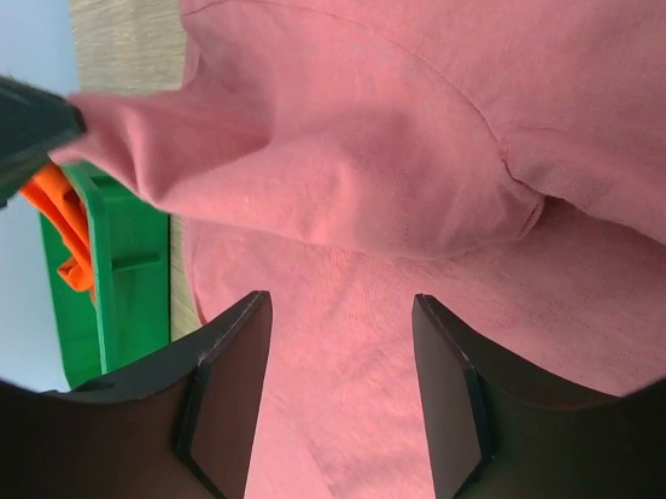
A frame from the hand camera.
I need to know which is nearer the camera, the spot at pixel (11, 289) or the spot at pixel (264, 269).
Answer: The spot at pixel (264, 269)
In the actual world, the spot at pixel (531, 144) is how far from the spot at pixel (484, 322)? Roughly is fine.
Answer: About 0.06 m
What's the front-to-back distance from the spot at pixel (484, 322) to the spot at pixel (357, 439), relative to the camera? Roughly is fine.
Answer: About 0.07 m
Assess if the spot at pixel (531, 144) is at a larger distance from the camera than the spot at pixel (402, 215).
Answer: No
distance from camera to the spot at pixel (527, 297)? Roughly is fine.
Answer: About 0.15 m
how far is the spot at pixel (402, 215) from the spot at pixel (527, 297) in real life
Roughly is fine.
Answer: About 0.05 m
